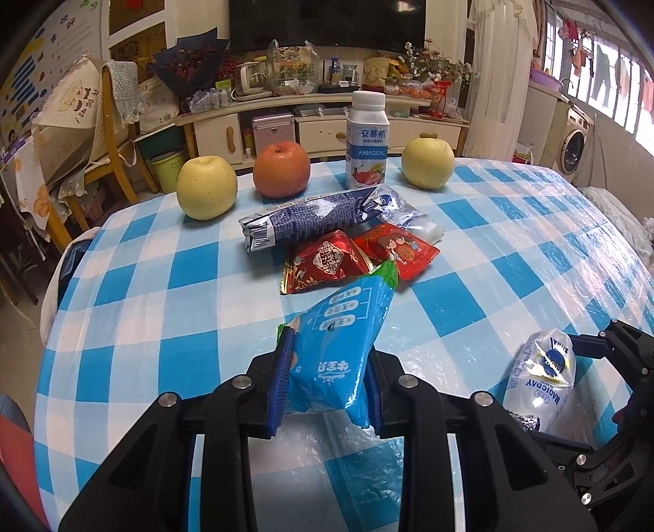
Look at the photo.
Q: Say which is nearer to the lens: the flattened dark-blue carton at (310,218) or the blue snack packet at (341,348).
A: The blue snack packet.
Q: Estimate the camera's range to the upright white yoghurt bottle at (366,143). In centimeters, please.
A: About 27.0 centimetres.
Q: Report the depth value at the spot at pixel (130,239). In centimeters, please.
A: About 26.8 centimetres.
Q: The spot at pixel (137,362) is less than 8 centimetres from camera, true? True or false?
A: False.
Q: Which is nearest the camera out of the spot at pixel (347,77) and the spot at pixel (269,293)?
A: The spot at pixel (269,293).
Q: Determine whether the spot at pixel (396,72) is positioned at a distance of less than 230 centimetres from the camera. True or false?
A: True.
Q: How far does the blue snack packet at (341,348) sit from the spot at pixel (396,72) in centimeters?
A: About 169.6 centimetres.
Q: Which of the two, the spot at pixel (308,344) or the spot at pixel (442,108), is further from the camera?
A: The spot at pixel (442,108).
